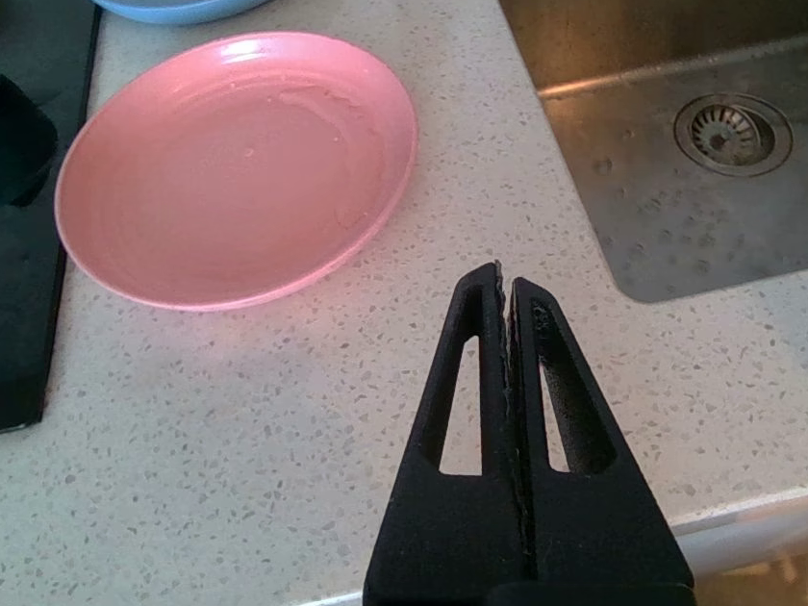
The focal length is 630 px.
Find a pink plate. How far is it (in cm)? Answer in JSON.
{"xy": [241, 159], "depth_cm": 36.9}
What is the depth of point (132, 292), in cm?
30.1
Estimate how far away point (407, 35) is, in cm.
42.1
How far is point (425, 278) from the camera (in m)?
0.322
